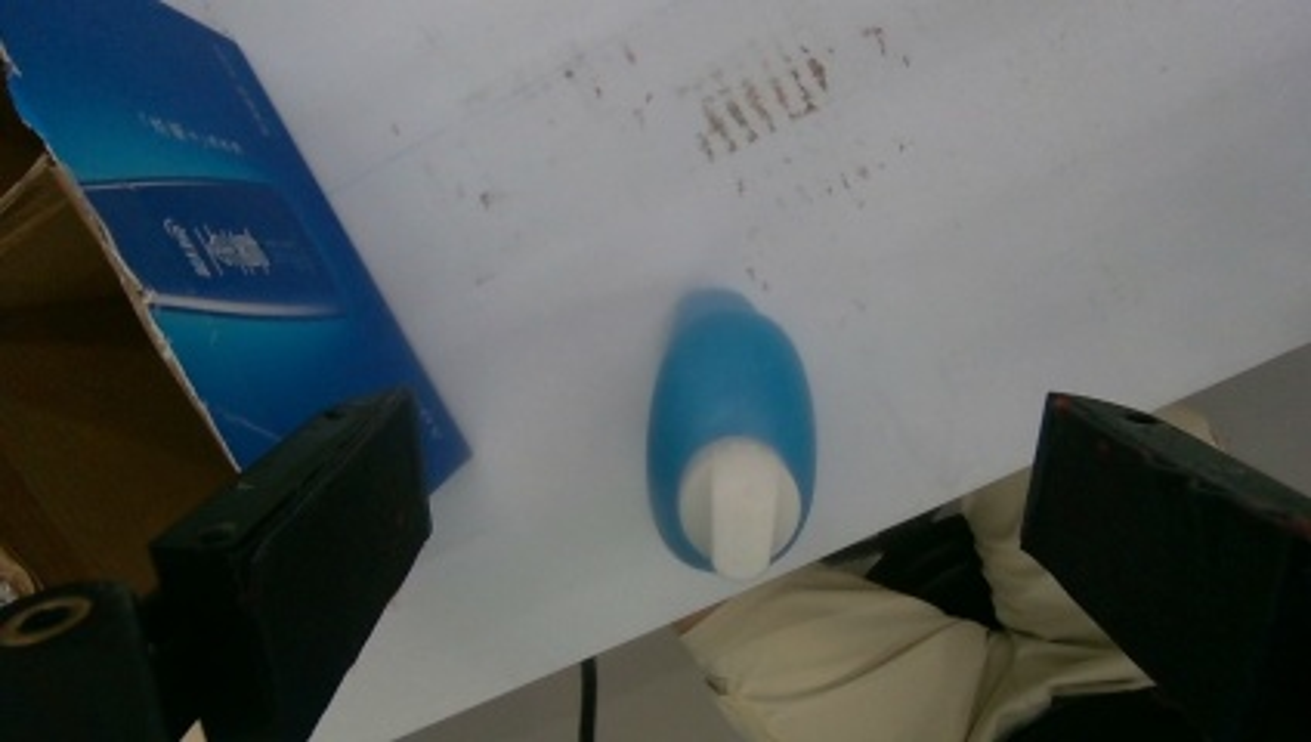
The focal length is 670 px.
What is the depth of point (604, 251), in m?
0.358
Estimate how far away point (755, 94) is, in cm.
34.5
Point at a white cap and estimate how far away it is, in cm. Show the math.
Position in the image: (740, 496)
Edges: (693, 459), (780, 547)
Size in pixels = sqrt((780 - 693)**2 + (547 - 459)**2) = 124 px
Physical size ~ 3.3 cm
Depth = focal length * physical size / size in pixels = 670 * 3.3 / 124 = 17.8 cm
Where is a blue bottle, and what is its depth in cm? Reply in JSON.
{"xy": [731, 434], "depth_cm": 19.3}
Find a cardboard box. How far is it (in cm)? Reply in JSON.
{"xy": [199, 323], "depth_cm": 21.9}
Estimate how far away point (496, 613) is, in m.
0.397
